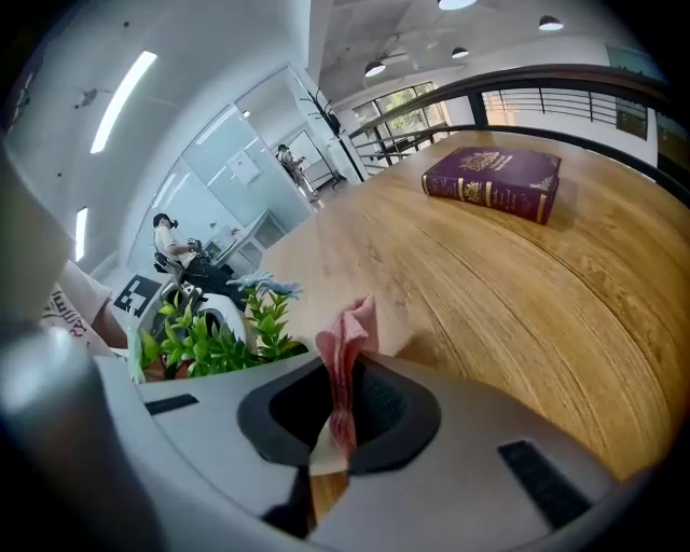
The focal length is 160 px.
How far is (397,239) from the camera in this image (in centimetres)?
26.1

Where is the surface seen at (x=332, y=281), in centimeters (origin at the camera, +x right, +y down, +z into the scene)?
(-2.3, 1.7, 28.2)

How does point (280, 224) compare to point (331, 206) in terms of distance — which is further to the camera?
point (280, 224)

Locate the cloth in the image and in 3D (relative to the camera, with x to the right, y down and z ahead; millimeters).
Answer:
[348, 355], at (2, 47, 87)

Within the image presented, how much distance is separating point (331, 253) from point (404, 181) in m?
0.279

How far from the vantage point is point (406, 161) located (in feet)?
1.606

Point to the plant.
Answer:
[215, 334]

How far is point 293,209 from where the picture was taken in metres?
2.504

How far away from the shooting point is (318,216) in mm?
555

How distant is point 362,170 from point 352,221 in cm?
223.2

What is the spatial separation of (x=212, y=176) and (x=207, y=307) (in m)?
2.887

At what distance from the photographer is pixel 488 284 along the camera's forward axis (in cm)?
14.0

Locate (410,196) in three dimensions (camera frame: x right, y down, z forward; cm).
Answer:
(14.1, -16.6, 32.7)

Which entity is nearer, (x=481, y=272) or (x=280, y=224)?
(x=481, y=272)

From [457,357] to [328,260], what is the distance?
10.75 inches

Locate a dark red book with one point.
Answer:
(493,180)

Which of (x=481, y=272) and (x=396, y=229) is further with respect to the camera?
(x=396, y=229)

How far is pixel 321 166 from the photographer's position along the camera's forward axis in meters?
3.840

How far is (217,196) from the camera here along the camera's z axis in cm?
201.7

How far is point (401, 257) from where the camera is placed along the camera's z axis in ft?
0.763
